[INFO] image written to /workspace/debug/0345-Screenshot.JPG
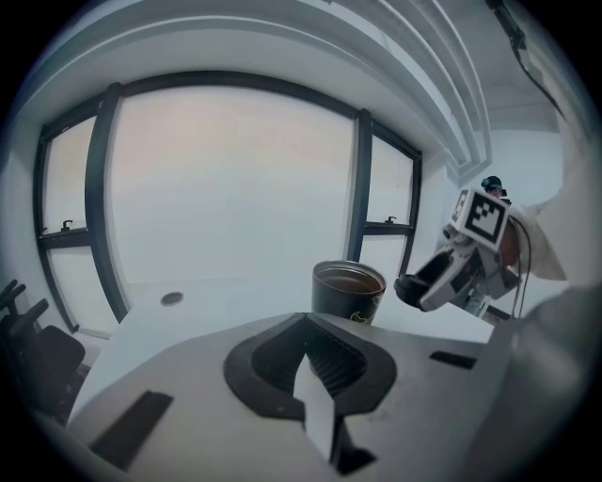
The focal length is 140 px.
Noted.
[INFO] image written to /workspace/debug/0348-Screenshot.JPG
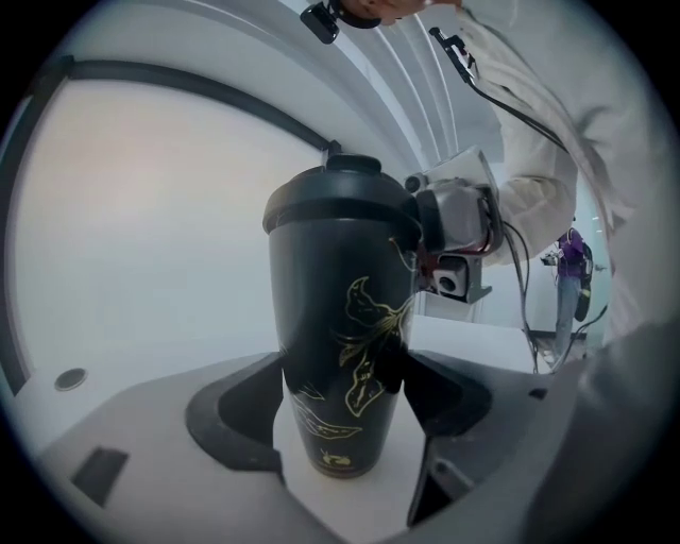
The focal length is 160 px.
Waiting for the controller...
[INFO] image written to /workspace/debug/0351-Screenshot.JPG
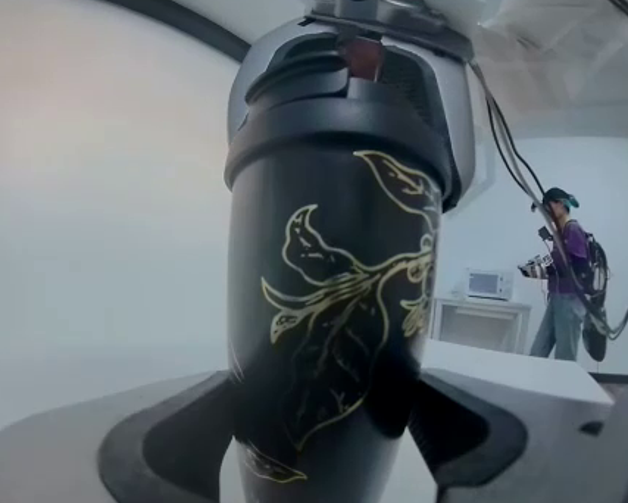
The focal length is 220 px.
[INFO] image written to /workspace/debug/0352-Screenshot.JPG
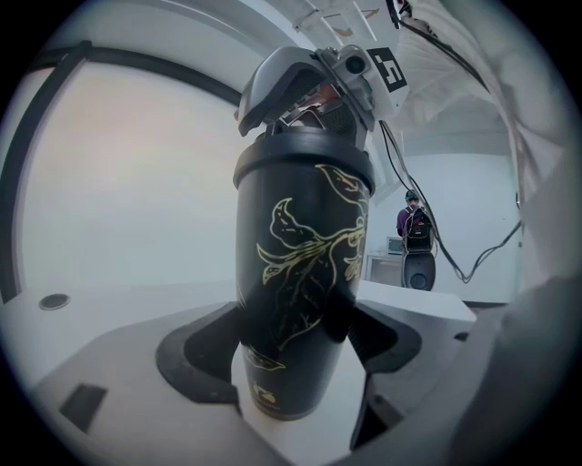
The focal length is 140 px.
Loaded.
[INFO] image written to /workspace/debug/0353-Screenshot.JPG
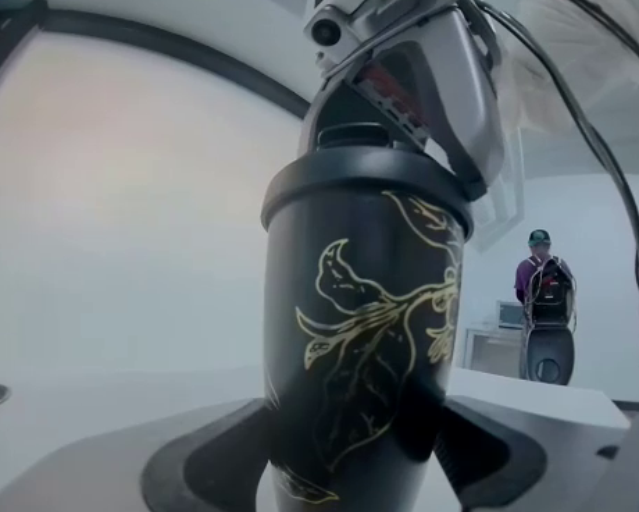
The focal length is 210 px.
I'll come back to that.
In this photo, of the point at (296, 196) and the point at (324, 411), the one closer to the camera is the point at (324, 411).
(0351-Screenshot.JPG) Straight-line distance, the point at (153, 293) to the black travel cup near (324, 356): 70.9 centimeters.
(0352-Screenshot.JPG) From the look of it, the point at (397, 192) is 207.0 centimeters from the camera.
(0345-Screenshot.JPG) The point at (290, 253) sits 91.8 centimeters from the camera.
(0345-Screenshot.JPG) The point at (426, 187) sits 123.6 centimeters from the camera.
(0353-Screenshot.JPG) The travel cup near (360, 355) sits 6.6 centimeters from the camera.
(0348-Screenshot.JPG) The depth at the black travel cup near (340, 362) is 7.4 centimeters.
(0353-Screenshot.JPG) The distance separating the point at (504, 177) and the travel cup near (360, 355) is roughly 223.1 centimeters.
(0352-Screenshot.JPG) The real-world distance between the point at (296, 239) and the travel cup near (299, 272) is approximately 1.8 centimeters.
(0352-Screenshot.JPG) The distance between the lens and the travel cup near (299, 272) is 7.4 centimeters.
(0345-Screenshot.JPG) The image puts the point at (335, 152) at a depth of 87.7 centimeters.
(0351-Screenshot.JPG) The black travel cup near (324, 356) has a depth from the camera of 7.3 centimeters.
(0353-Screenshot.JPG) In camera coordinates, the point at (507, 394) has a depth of 25.0 centimeters.
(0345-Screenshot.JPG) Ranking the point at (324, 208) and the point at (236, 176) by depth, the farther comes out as the point at (324, 208).
